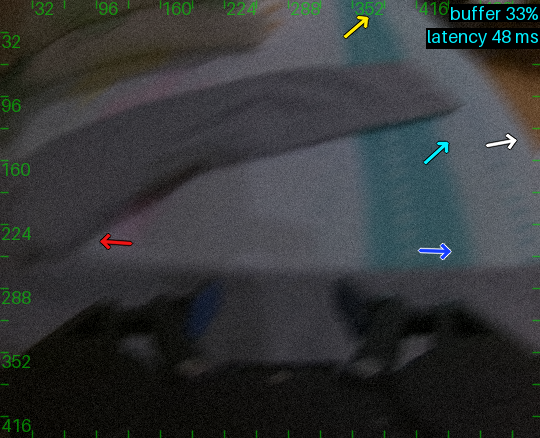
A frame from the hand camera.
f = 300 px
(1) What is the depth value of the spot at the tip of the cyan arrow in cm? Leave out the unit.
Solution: 29.8
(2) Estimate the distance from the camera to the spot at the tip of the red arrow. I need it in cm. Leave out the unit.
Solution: 27.7
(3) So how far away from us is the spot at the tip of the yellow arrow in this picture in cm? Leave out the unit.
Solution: 50.6
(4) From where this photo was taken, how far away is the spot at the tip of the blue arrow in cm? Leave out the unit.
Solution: 23.3
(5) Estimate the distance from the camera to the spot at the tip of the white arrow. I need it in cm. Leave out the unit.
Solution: 29.2
